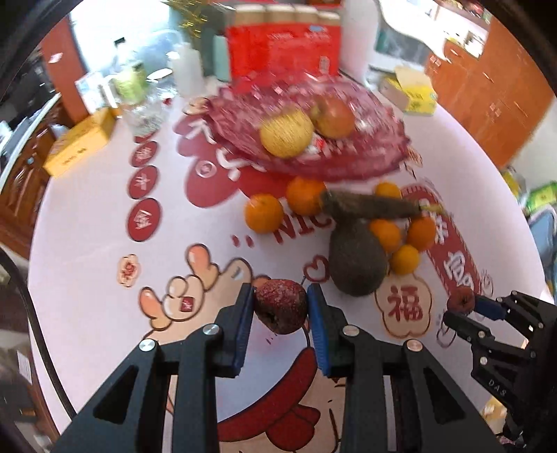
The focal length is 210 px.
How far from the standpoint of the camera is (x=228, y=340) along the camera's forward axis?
2.87 inches

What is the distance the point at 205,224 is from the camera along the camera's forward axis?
0.233 meters

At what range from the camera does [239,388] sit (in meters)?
0.161

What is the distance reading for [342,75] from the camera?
445mm

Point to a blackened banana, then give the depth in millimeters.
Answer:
(369, 207), 210 millimeters

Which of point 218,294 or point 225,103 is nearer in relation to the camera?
point 218,294

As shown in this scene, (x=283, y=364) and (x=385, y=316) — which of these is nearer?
(x=283, y=364)

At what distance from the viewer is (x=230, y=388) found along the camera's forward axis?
0.527 ft

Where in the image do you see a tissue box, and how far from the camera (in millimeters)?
(414,92), 348 millimeters

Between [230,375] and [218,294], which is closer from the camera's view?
[230,375]

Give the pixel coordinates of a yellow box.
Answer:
(80, 143)

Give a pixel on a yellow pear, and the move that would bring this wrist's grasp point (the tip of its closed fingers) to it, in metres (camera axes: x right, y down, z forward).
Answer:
[286,134], offset (0.011, -0.152, 0.098)

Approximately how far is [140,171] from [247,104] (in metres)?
0.194

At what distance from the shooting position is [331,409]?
0.152 meters

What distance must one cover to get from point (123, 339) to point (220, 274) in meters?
0.140

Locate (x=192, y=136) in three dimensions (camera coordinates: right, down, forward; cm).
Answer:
(-13.6, -16.1, 30.0)

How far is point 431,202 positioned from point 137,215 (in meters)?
0.423

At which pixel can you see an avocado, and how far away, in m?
[357, 260], 0.170 m

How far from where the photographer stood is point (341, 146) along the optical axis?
0.298m

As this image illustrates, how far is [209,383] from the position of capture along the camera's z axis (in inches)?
1.97

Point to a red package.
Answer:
[282, 42]

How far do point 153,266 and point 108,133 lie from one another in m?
0.339

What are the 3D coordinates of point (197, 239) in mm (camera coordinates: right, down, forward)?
(-88, 3, 224)
